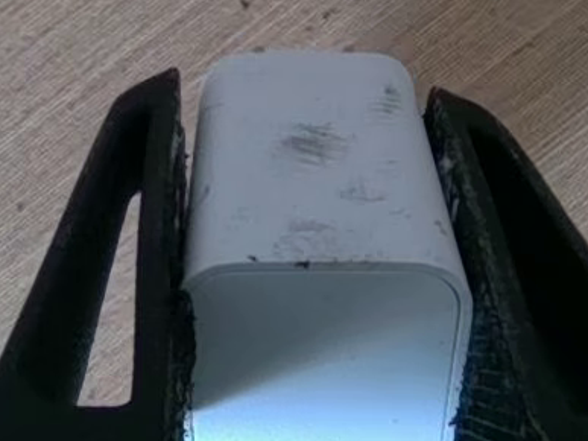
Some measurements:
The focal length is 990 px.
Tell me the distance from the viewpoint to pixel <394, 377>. ~10.6 cm
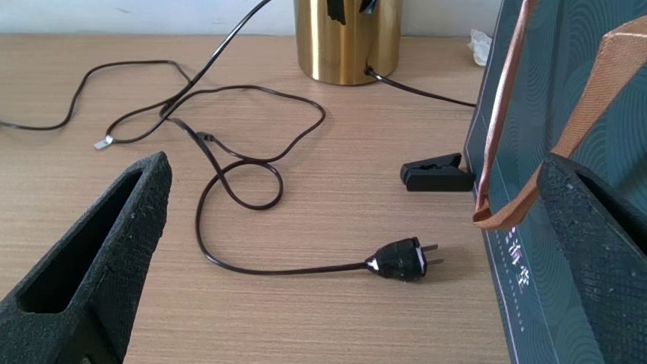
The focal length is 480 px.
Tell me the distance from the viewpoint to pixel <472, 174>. ~41.4 cm
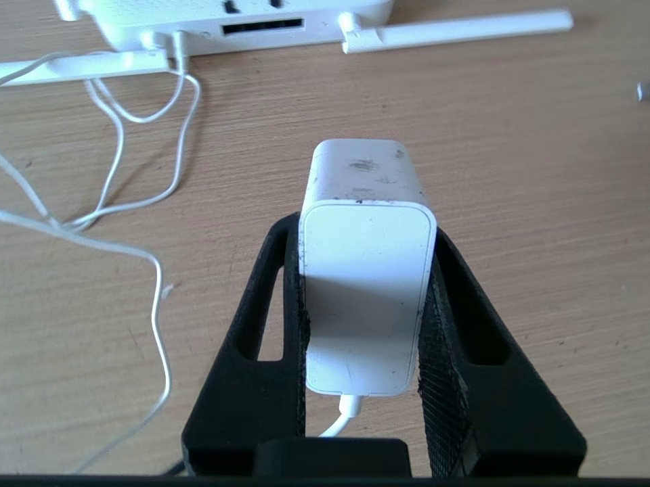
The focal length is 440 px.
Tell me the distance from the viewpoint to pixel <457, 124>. ~31.6 cm
